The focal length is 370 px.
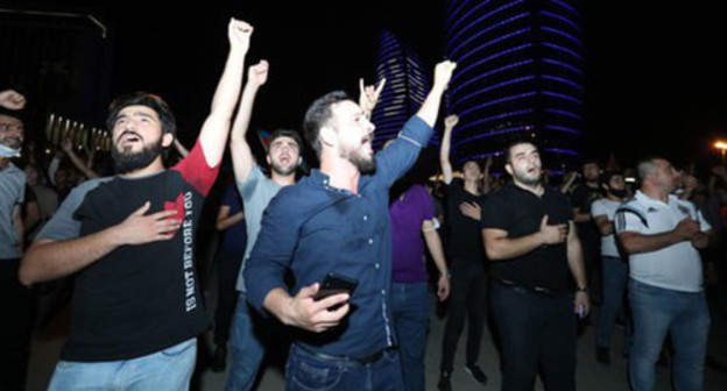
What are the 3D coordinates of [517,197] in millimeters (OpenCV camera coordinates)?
(1445, 16, 3504)

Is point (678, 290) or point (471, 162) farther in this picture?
point (471, 162)

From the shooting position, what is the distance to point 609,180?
19.4 feet

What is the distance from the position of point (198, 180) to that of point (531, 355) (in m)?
2.96

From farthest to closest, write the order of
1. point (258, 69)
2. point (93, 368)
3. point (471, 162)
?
point (471, 162) → point (258, 69) → point (93, 368)

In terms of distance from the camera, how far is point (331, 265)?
1998mm

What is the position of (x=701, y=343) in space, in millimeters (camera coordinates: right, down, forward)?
(3098, 1360, 3426)

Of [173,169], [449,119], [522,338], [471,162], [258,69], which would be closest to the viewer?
[173,169]

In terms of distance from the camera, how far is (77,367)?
1.77 metres

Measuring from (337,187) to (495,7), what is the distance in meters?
78.1

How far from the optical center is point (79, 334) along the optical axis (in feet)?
6.02

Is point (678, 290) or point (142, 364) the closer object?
point (142, 364)

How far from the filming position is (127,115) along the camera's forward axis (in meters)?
2.04

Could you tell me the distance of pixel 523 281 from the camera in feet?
10.8

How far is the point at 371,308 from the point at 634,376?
10.5ft

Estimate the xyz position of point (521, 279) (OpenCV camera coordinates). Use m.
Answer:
(1.39, 0.74, 3.30)

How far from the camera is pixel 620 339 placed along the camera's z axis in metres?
6.04

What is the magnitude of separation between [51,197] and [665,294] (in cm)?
842

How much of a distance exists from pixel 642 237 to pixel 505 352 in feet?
5.92

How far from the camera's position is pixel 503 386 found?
128 inches

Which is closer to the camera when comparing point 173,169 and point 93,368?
point 93,368

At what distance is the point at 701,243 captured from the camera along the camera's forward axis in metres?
3.56

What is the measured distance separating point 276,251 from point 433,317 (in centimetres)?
570
